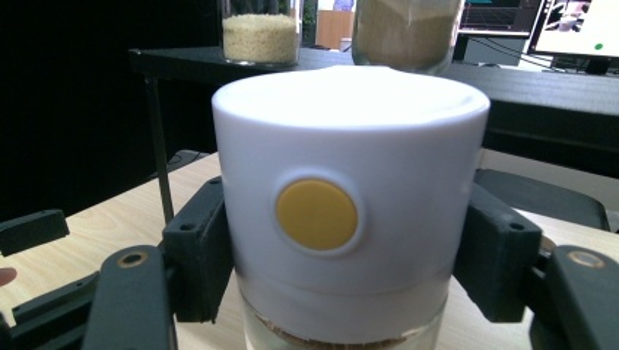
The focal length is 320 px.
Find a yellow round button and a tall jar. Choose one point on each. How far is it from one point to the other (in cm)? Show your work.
Yellow round button: at (317, 210), depth ≈ 5.8 cm
Tall jar: at (260, 22), depth ≈ 20.5 cm
Offset across the image ≈ 11.0 cm
Depth offset = 20.5 − 5.8 = 14.7 cm
Total distance = √(offset across the image² + depth offset²) = √(11.0² + 14.7²) = 18.4 cm
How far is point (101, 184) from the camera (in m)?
1.313
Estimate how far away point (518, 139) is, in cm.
81.1
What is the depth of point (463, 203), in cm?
6.9
